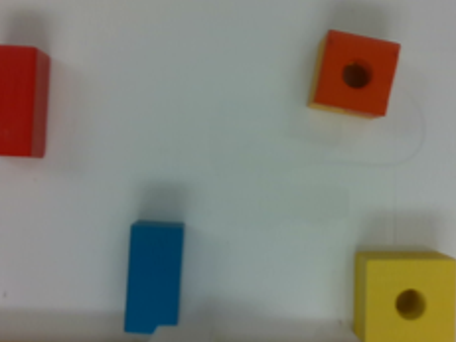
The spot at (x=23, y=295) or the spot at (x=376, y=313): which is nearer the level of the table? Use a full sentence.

The one that's lower is the spot at (x=23, y=295).

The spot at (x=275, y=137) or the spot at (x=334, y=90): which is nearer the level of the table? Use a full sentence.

Of the spot at (x=275, y=137) and the spot at (x=334, y=90), the spot at (x=275, y=137) is lower.

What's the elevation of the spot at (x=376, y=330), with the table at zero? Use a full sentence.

The spot at (x=376, y=330) is 0.029 m above the table.

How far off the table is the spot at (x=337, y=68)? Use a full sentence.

Measured up from the table, the spot at (x=337, y=68) is at 0.029 m.

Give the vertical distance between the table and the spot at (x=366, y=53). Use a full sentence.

Measured up from the table, the spot at (x=366, y=53) is at 0.030 m.

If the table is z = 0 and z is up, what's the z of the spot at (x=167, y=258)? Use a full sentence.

Measured up from the table, the spot at (x=167, y=258) is at 0.028 m.

